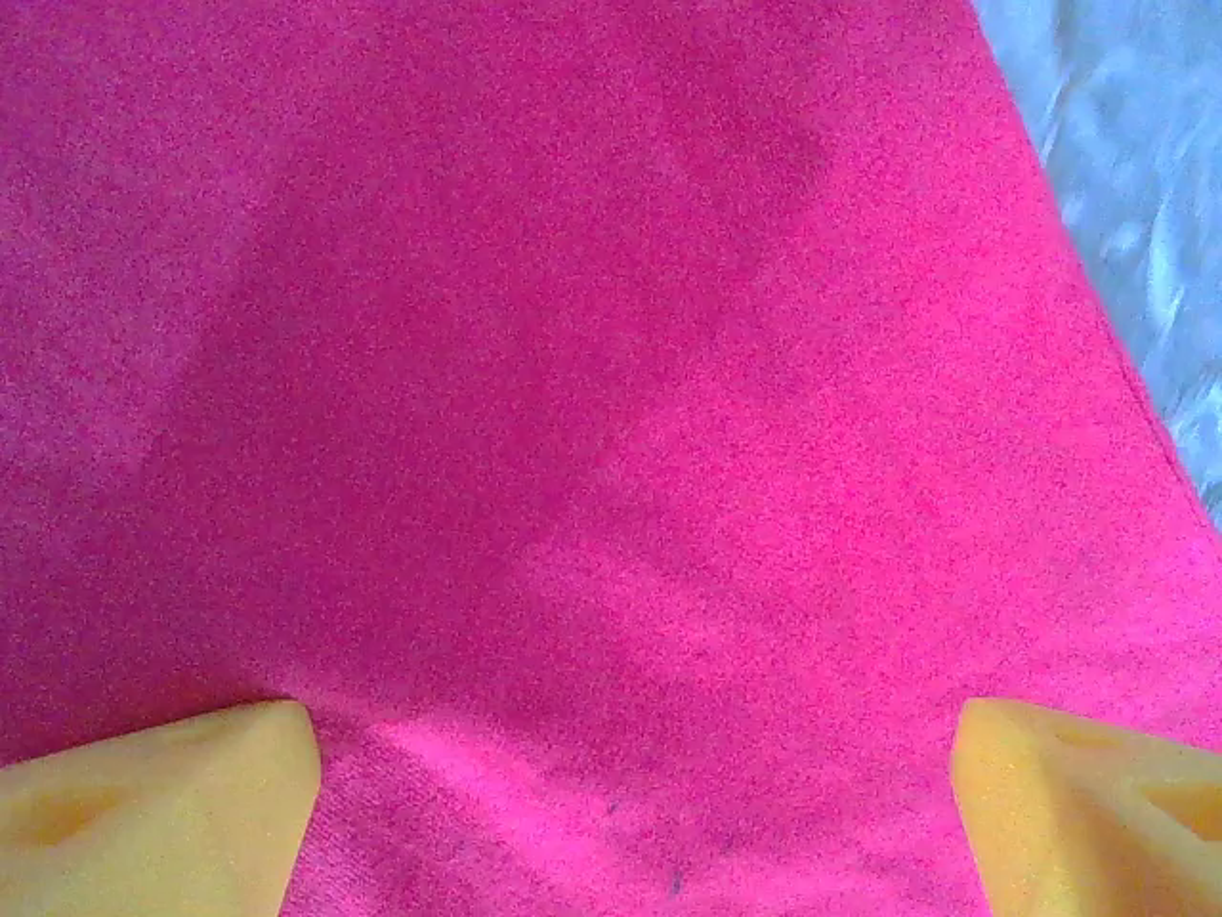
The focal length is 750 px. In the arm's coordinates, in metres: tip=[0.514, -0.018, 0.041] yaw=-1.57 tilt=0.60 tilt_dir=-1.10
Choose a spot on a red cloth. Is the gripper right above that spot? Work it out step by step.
Red cloth: pixel (604, 400)
Spot straight below the gripper: (554, 673)
Gap right in the image ≈ 0.008 m
Gap up in the image ≈ 0.040 m
Image right, in the arm's axes = (cos(yaw), sin(yaw)) = (cos(-1.57), sin(-1.57)) = (0.001, -1.000)
Image up, in the arm's axes = (-sin(yaw), cos(yaw)) = (1.000, 0.001)
Move = gap right × image right + gap up × image up = 0.008 × (0.001, -1.000) + 0.040 × (1.000, 0.001) = (0.040, -0.008) m
New position = tip + move = (0.514, -0.018) + (0.040, -0.008) = (0.554, -0.026) m
Length of the move = √(0.040² + (-0.008)²) = 0.041 m
Lined up (within 0.02 m)? 0.041 ≥ 0.02, so no
